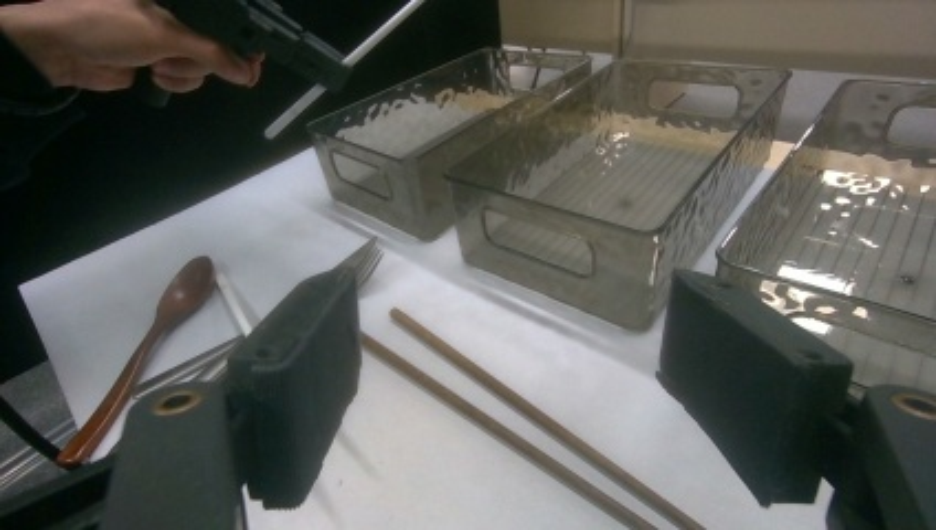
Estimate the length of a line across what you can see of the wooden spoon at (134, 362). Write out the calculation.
Actual size ≈ 17.5 cm
Endpoints: (60, 462), (211, 260)
Size in pixels = √((211 − 60)² + (462 − 260)²) = 252 px
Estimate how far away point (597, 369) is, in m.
0.278
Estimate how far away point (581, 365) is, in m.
0.282
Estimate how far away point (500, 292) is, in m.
0.342
